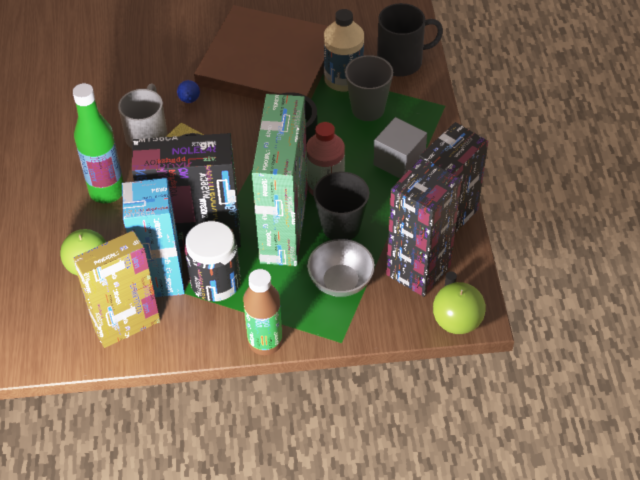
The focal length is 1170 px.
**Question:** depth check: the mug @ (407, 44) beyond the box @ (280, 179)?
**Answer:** Yes.

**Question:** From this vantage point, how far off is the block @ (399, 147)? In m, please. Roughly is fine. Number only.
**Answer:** 1.9

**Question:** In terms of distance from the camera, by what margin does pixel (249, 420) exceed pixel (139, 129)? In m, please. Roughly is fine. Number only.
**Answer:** 0.6

